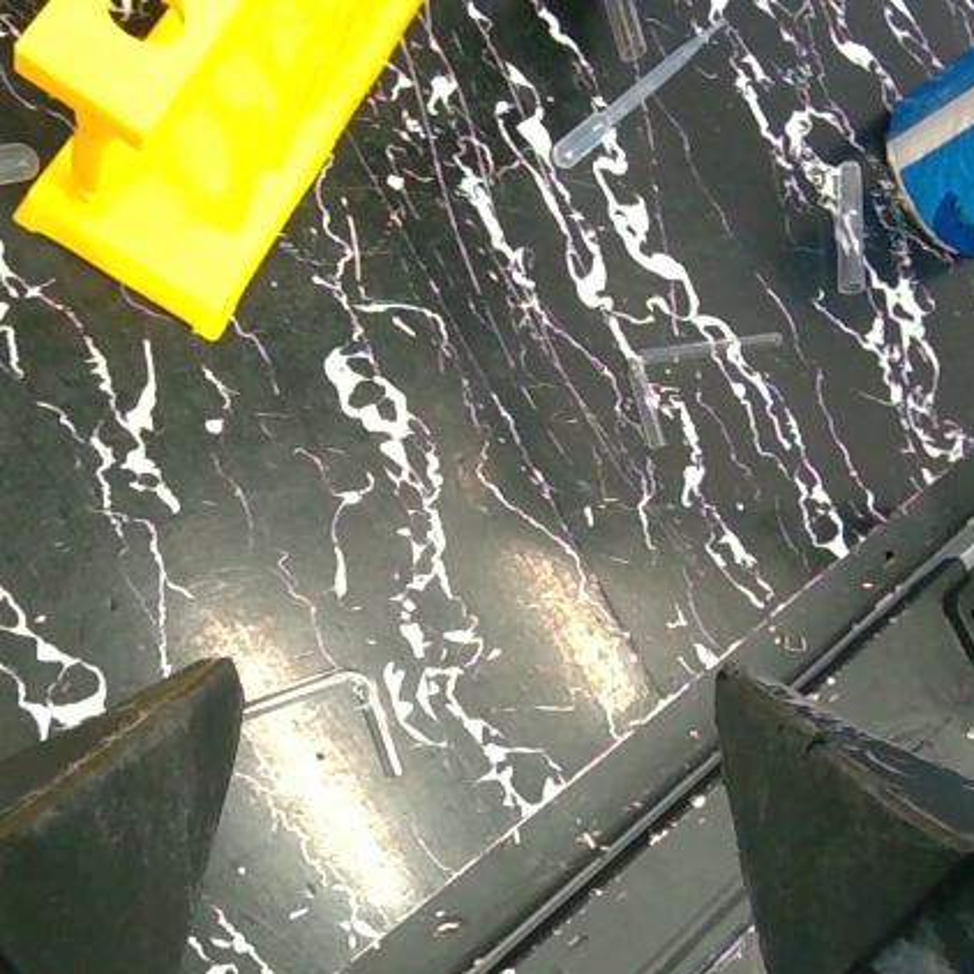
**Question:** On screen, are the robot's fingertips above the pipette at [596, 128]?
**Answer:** No.

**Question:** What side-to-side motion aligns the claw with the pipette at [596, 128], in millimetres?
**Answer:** Right: 54 millimetres.

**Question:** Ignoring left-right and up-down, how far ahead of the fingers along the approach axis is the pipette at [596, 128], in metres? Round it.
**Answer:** 0.36 metres.

